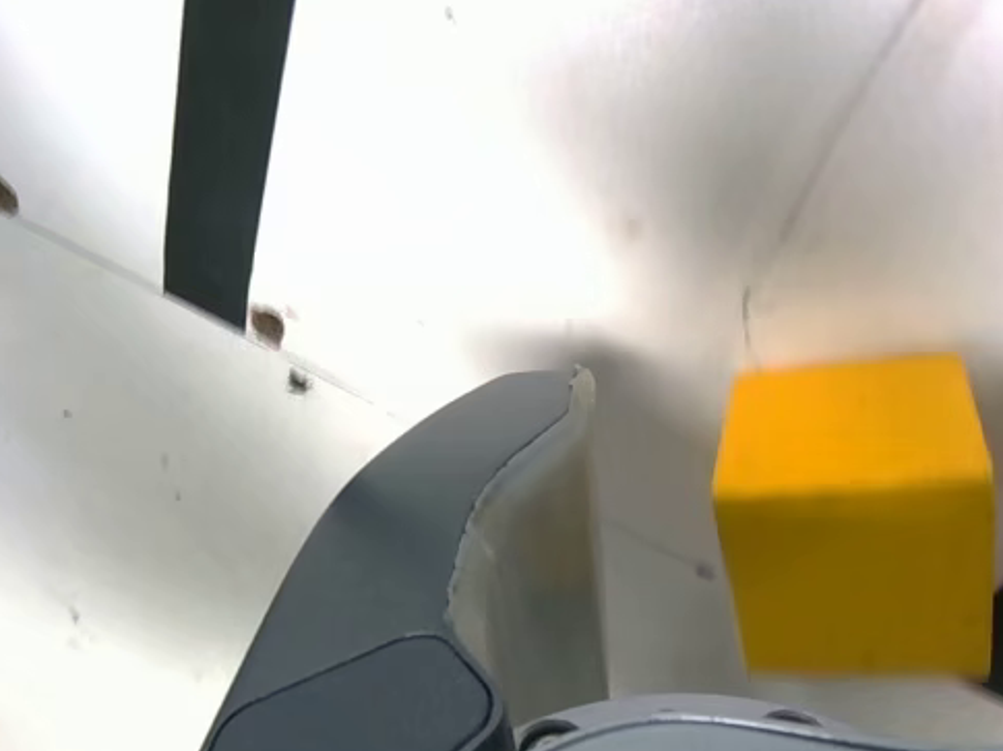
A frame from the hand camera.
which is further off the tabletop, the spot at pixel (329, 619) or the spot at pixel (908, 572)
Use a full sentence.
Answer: Of the spot at pixel (329, 619) and the spot at pixel (908, 572), the spot at pixel (329, 619) is higher.
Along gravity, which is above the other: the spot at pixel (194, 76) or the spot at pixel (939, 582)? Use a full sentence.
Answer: The one that's higher is the spot at pixel (939, 582).
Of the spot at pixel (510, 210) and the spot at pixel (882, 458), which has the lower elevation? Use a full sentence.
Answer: Of the spot at pixel (510, 210) and the spot at pixel (882, 458), the spot at pixel (510, 210) is lower.
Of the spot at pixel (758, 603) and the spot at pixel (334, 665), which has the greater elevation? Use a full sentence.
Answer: Of the spot at pixel (758, 603) and the spot at pixel (334, 665), the spot at pixel (334, 665) is higher.
